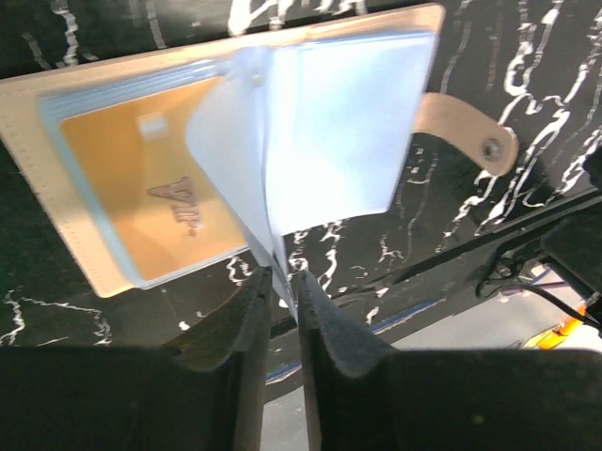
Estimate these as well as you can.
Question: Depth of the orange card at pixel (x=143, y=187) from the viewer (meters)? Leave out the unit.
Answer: 0.150

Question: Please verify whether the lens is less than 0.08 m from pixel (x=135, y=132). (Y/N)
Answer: N

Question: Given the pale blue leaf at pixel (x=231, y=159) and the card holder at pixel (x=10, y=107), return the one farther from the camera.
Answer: pale blue leaf

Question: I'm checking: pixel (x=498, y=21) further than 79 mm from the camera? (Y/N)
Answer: Y

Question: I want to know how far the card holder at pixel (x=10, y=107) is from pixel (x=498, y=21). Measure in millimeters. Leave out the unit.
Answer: 191

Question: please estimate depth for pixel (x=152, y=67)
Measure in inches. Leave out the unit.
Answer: 4.9

